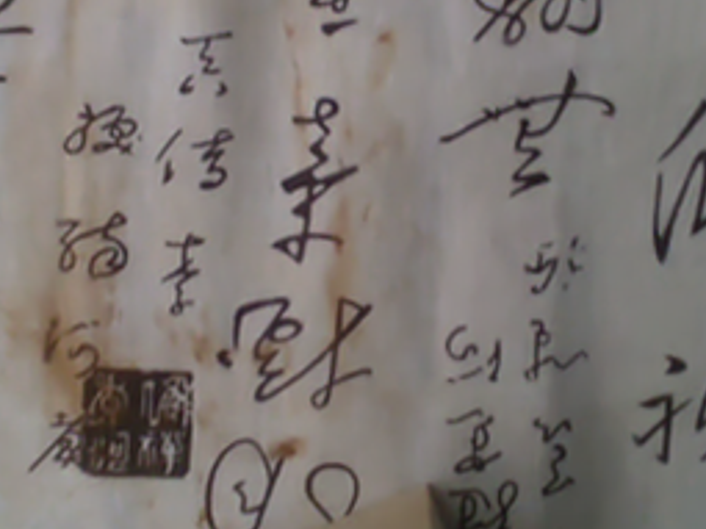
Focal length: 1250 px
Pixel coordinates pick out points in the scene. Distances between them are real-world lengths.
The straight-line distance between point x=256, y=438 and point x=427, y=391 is 4.9 centimeters.
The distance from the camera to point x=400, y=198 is 33.6 centimeters.
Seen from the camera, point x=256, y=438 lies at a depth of 34.5 centimeters.
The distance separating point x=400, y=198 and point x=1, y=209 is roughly 10.8 centimeters.
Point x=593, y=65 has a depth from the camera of 32.8 centimeters.
